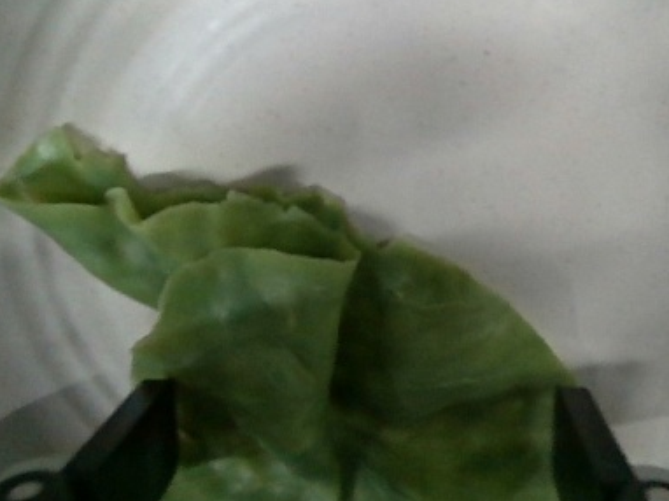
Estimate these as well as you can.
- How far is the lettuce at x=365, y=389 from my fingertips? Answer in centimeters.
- roughly 3 centimeters
